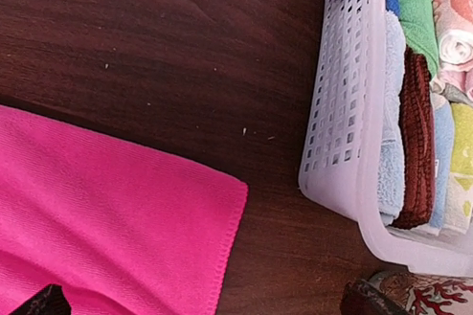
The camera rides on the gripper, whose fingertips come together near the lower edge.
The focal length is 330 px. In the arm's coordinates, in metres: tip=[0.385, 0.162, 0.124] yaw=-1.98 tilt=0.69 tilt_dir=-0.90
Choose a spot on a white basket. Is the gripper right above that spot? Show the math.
White basket: pixel (338, 168)
Where the gripper would land: (145, 253)
Offset right in the image: about 0.099 m
Offset up in the image: about 0.048 m
Image right, in the arm's axes = (cos(yaw), sin(yaw)) = (cos(-1.98), sin(-1.98)) = (-0.398, -0.917)
Image up, in the arm's axes = (-sin(yaw), cos(yaw)) = (0.917, -0.398)
Move = offset right * image right + offset up * image up = 0.099 * (-0.398, -0.917) + 0.048 * (0.917, -0.398) = (0.005, -0.110) m
Goal = tip + move = (0.385, 0.162) + (0.005, -0.110) = (0.390, 0.052) m
Distance to move = sqrt(0.005^2 + (-0.110)^2) = 0.110 m
Lined up (within 0.02 m)? 0.110 >= 0.02, so no
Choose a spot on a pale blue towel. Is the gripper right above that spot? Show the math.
Pale blue towel: pixel (392, 183)
Where the gripper would land: (145, 253)
Offset right in the image: about 0.130 m
Offset up in the image: about 0.038 m
Image right, in the arm's axes = (cos(yaw), sin(yaw)) = (cos(-1.98), sin(-1.98)) = (-0.398, -0.917)
Image up, in the arm's axes = (-sin(yaw), cos(yaw)) = (0.917, -0.398)
Move = offset right * image right + offset up * image up = 0.130 * (-0.398, -0.917) + 0.038 * (0.917, -0.398) = (-0.017, -0.134) m
Goal = tip + move = (0.385, 0.162) + (-0.017, -0.134) = (0.368, 0.028) m
Distance to move = sqrt((-0.017)^2 + (-0.134)^2) = 0.135 m
Lined up (within 0.02 m)? 0.135 >= 0.02, so no
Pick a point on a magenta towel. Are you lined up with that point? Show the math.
Magenta towel: pixel (12, 201)
Where the gripper would land: (145, 253)
Offset right in the image: about -0.079 m
Offset up in the image: about 0.030 m
Image right, in the arm's axes = (cos(yaw), sin(yaw)) = (cos(-1.98), sin(-1.98)) = (-0.398, -0.917)
Image up, in the arm's axes = (-sin(yaw), cos(yaw)) = (0.917, -0.398)
Move = offset right * image right + offset up * image up = -0.079 * (-0.398, -0.917) + 0.030 * (0.917, -0.398) = (0.059, 0.061) m
Goal = tip + move = (0.385, 0.162) + (0.059, 0.061) = (0.444, 0.223) m
Distance to move = sqrt(0.059^2 + 0.061^2) = 0.085 m
Lined up (within 0.02 m)? 0.085 >= 0.02, so no
